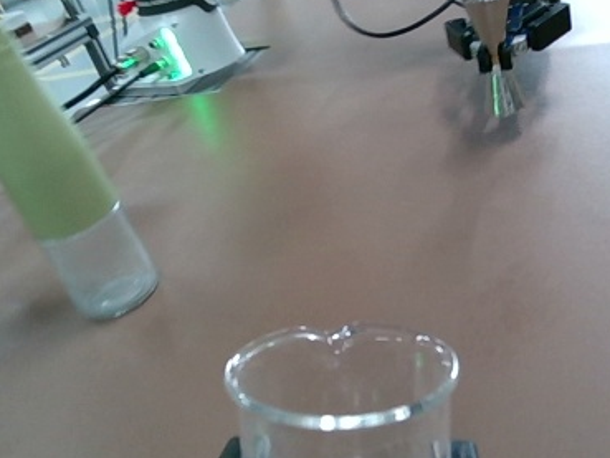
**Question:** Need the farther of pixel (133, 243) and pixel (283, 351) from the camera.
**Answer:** pixel (133, 243)

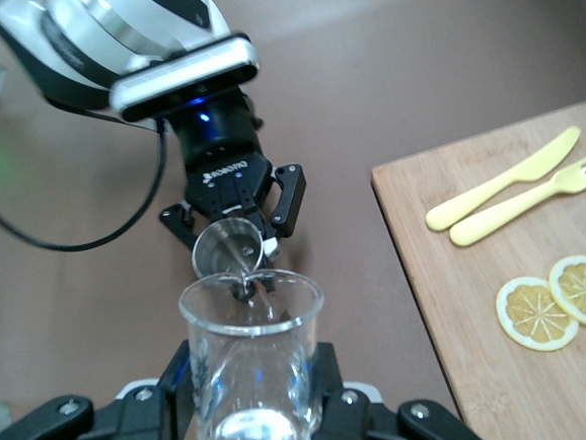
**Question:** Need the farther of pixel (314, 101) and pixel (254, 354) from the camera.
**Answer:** pixel (314, 101)

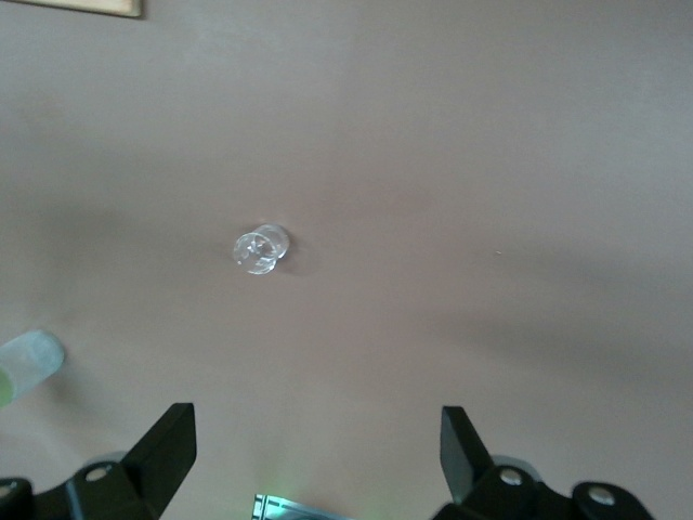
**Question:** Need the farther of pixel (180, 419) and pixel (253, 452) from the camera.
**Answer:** pixel (253, 452)

